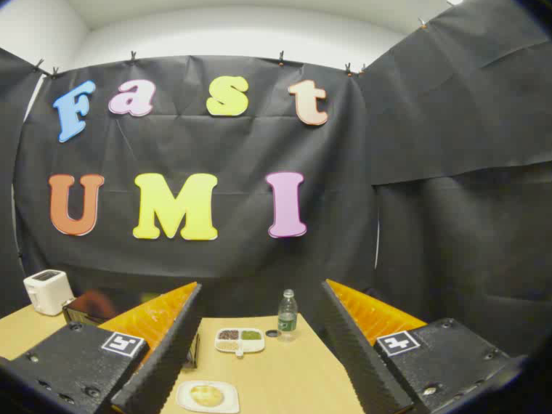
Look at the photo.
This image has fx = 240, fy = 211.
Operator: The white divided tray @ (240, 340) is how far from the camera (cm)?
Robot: 65.6 cm
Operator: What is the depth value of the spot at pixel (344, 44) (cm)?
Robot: 114.5 cm
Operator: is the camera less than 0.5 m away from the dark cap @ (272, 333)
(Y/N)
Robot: N
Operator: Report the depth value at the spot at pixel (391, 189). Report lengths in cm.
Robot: 92.6 cm
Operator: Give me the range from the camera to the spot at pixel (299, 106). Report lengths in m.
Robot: 1.021 m
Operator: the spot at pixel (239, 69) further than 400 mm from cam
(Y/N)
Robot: Y
